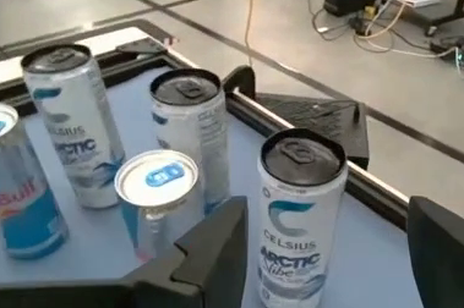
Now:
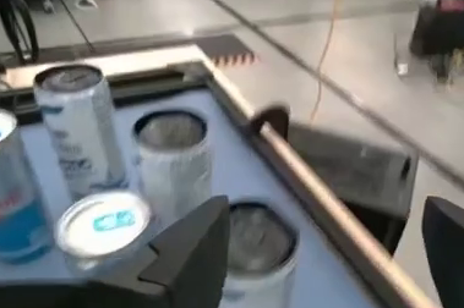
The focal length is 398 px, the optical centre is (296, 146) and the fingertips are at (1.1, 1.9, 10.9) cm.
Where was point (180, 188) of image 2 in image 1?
[206, 144]
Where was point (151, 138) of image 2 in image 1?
[169, 98]
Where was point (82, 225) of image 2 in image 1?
[135, 182]
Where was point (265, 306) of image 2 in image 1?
[325, 215]
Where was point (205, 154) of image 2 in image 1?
[220, 108]
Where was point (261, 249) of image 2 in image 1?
[314, 166]
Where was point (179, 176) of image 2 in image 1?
[204, 131]
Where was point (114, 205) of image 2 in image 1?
[159, 162]
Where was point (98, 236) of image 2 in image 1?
[154, 189]
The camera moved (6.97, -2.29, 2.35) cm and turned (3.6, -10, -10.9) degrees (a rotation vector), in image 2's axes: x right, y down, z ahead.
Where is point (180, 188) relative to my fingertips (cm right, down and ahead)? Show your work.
Match in image 1: (206, 144)
Lens distortion: small
Corrected for the turn = (206, 144) rotated by (-3.6, 10, 10.9) degrees = (276, 159)
Disparity in x = 276 - 180 = 96 px
Pixels from centre = 276 - 296 = -20 px
Depth = (focal length × move right - pixels from centre × move ahead) / disparity = (398 × 6.97 - (-20) × 2.35) / 96 = (2774.06 - (-47)) / 96 = 2821.06 / 96 = 29.4 cm
Right of the camera = (x - centre x) × depth / focal length = (180 - 296) × 29.4 / 398 = -8.6 cm
Down from the camera = (y - centre y) × depth / focal length = (188 - 146) × 29.4 / 398 = 3.1 cm
Offset = (right, down, depth) - fingertips = (-8.6, 3.1, 29.4) - (1.1, 1.9, 10.9) = (-9.7, 1.2, 18.5) cm
Would closing now pinch that exact spot? no
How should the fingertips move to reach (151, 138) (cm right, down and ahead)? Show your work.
Match in image 1: (169, 98)
Lens distortion: small
Corrected for the turn = (169, 98) rotated by (-3.6, 10, 10.9) degrees = (251, 109)
Disparity in x = 251 - 151 = 100 px
Pixels from centre = 251 - 296 = -45 px
Depth = (focal length × move right - pixels from centre × move ahead) / disparity = (398 × 6.97 - (-45) × 2.35) / 100 = (2774.06 - (-105.75)) / 100 = 2879.81 / 100 = 28.8 cm
Right of the camera = (x - centre x) × depth / focal length = (151 - 296) × 28.8 / 398 = -10.5 cm
Down from the camera = (y - centre y) × depth / focal length = (138 - 146) × 28.8 / 398 = -0.6 cm
Offset = (right, down, depth) - fingertips = (-10.5, -0.6, 28.8) - (1.1, 1.9, 10.9) = (-11.6, -2.5, 17.9) cm
Would closing now pinch that exact spot? no
